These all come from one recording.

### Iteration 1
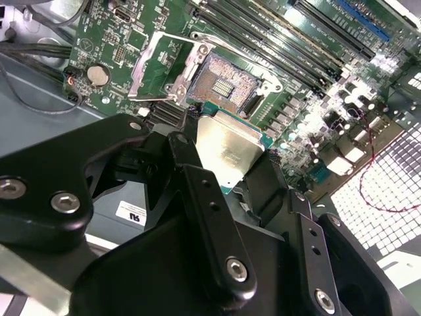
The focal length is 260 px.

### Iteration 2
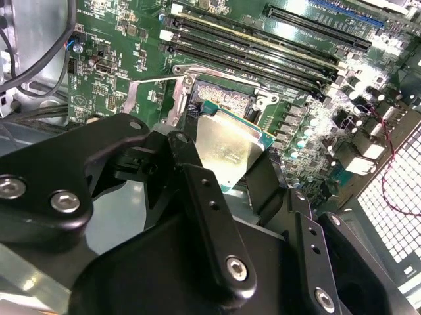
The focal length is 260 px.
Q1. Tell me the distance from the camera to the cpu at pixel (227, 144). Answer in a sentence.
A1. In camera coordinates, the cpu at pixel (227, 144) has a depth of 14.6 centimeters.

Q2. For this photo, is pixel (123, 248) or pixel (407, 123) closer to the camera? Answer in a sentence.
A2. In the depth comparison of pixel (123, 248) and pixel (407, 123), the closer one is pixel (123, 248).

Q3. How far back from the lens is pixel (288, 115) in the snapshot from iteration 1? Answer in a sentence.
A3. The distance between the lens and pixel (288, 115) in the snapshot from iteration 1 is 27.7 centimeters.

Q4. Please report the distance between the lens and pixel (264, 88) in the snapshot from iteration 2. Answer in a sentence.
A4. From where the picture was taken, pixel (264, 88) in the snapshot from iteration 2 is about 24.1 centimeters away.

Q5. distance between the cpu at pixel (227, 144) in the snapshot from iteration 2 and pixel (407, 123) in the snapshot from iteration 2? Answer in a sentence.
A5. Pixel (407, 123) in the snapshot from iteration 2 lies at a distance from the cpu at pixel (227, 144) in the snapshot from iteration 2 of about 19.0 centimeters.

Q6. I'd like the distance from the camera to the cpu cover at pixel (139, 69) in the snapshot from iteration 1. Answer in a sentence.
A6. Seen from the camera, the cpu cover at pixel (139, 69) in the snapshot from iteration 1 lies at a depth of 19.9 centimeters.

